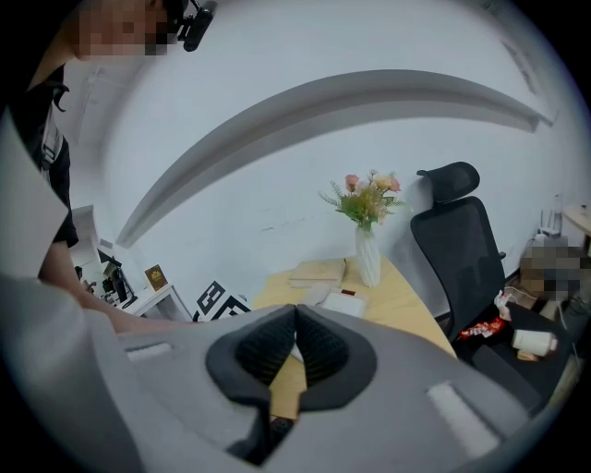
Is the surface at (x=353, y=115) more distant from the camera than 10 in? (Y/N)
Y

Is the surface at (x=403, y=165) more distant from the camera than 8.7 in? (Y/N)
Y

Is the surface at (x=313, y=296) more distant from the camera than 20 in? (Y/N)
N

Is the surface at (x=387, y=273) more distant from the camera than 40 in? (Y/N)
N

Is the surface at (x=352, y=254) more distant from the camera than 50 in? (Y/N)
N

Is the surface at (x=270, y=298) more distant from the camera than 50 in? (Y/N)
N

